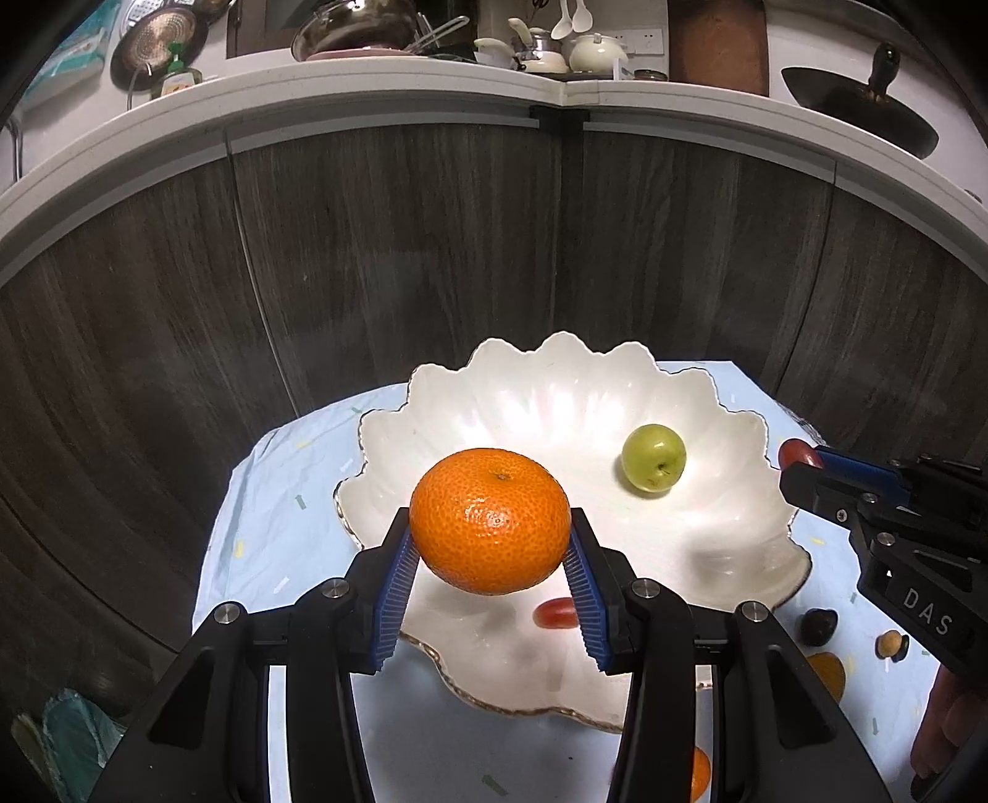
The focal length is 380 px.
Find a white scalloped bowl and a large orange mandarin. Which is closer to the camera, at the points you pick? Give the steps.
White scalloped bowl: pixel (564, 405), depth ≈ 31.1 cm
Large orange mandarin: pixel (488, 517), depth ≈ 9.1 cm
Compare the depths: 9.1 < 31.1
Closer: large orange mandarin
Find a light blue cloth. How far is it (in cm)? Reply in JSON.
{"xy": [279, 539], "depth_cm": 23.4}
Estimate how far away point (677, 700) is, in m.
0.043
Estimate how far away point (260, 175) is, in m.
0.239
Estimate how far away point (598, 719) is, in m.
0.107
